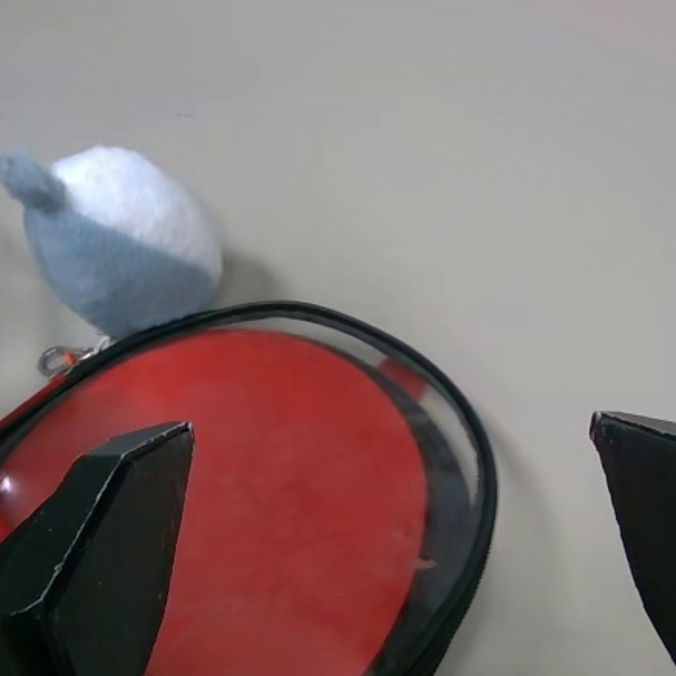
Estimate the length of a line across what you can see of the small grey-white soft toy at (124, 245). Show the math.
Real size ~ 7.5 cm
Edge pixels: (81, 153), (160, 322)
Size in pixels = sqrt((160 - 81)**2 + (322 - 153)**2) = 187 px
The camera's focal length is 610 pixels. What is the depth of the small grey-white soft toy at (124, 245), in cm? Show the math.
Distance = focal length * real size / size in pixels = 610 * 7.5 / 187 = 24.5 cm
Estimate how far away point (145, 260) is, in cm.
24.7
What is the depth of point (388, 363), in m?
0.261
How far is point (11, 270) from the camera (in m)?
0.298
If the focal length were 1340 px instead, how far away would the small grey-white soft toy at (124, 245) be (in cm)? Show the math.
Distance = focal length * real size / size in pixels = 1340 * 7.5 / 187 = 53.7 cm
